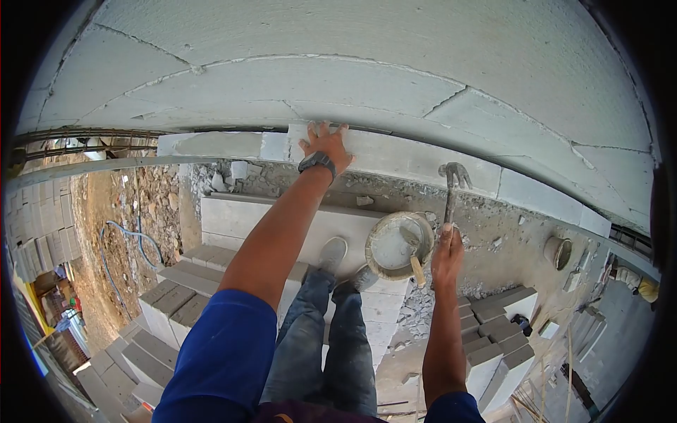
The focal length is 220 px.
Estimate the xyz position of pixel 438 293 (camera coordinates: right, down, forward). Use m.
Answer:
(0.200, 0.154, 0.380)

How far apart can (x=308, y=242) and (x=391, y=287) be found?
1.606 ft

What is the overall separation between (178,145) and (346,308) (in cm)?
101.9

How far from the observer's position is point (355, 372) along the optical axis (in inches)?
21.35

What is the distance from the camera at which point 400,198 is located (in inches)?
45.74

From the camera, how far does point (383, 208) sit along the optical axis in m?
1.191

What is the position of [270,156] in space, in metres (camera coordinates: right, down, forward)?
(-0.239, -0.207, 0.713)

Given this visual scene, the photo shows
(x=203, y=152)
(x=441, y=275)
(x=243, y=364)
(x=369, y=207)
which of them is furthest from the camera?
(x=369, y=207)

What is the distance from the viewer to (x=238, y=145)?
2.325ft

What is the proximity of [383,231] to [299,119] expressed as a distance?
534mm

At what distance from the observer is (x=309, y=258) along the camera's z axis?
106.1cm

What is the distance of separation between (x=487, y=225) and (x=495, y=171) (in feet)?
2.754

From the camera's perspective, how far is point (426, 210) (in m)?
1.146

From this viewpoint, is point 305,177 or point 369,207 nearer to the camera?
point 305,177

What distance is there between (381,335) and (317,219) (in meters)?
0.779

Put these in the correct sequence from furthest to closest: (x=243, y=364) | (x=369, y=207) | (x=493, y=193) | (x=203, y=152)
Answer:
(x=369, y=207), (x=203, y=152), (x=493, y=193), (x=243, y=364)

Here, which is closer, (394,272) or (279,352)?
(279,352)

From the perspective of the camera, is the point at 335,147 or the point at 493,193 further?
the point at 493,193

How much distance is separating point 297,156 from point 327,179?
7.22 inches

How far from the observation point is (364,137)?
496 millimetres

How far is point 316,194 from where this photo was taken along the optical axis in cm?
34.5

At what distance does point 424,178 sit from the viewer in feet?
1.645

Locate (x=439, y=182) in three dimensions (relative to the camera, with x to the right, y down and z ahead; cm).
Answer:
(25.3, -8.4, 50.2)
